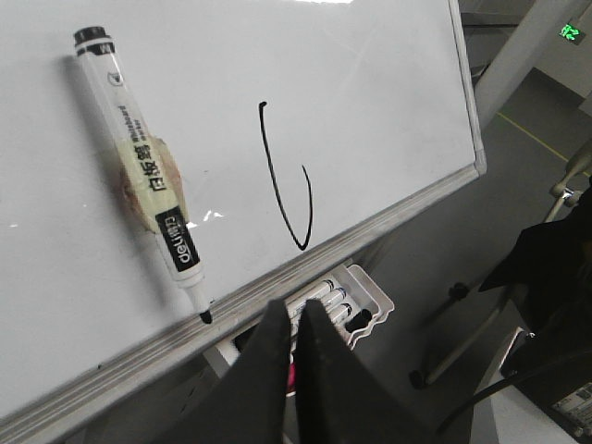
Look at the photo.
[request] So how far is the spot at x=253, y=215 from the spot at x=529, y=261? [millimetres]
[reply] 1162 millimetres
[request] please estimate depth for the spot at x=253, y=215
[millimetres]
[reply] 272 millimetres
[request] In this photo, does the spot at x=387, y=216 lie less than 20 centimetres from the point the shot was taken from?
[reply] nope
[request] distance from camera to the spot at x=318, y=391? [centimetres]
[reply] 7.4 centimetres
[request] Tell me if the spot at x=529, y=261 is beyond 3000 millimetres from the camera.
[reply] nope
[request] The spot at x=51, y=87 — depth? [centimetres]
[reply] 19.3 centimetres
